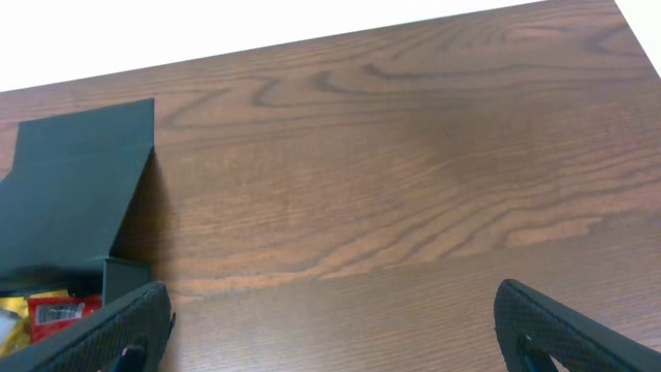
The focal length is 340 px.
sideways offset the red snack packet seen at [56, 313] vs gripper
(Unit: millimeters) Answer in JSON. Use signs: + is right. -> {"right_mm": -290}
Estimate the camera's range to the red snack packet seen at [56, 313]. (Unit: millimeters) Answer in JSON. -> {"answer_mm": 354}
